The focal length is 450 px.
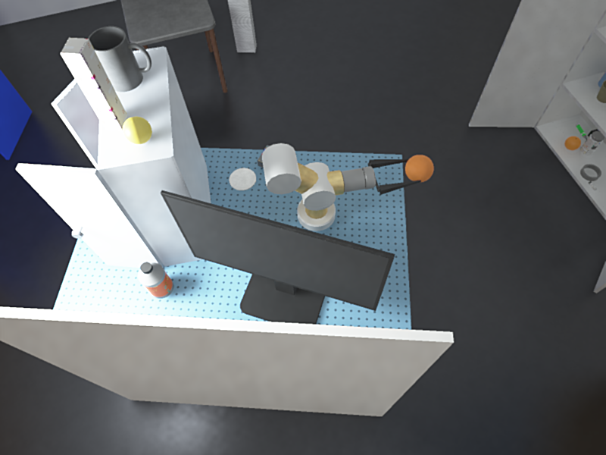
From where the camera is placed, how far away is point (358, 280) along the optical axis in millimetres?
1020

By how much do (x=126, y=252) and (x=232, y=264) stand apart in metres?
0.303

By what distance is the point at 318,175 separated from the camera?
4.020 ft

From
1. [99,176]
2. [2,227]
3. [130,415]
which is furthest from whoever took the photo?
[2,227]

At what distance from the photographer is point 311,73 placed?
2.768 meters

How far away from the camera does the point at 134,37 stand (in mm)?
2274

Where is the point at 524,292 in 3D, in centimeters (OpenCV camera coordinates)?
(100.0, 29.2, 204.3)

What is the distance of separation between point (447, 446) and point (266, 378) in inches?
35.83

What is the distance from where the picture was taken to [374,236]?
1365 millimetres

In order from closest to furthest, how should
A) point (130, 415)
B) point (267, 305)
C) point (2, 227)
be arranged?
point (267, 305), point (130, 415), point (2, 227)

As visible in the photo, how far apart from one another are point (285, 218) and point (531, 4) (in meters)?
1.426

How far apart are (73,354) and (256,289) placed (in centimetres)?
49.8

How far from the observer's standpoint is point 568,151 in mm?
2406

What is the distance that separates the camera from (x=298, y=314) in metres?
1.242

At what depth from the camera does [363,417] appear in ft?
5.914

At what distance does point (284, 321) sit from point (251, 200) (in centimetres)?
41.7

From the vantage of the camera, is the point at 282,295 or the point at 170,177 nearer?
the point at 170,177

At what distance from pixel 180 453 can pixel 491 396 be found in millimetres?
1254

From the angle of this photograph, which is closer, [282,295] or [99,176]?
[99,176]

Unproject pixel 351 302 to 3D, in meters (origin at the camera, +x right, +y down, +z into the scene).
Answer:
(0.124, 0.189, 1.144)

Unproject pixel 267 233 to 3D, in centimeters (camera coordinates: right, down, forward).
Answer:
(-7.6, 1.2, 96.2)

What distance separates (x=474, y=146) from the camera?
2.459 meters

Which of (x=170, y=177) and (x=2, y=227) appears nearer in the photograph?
(x=170, y=177)
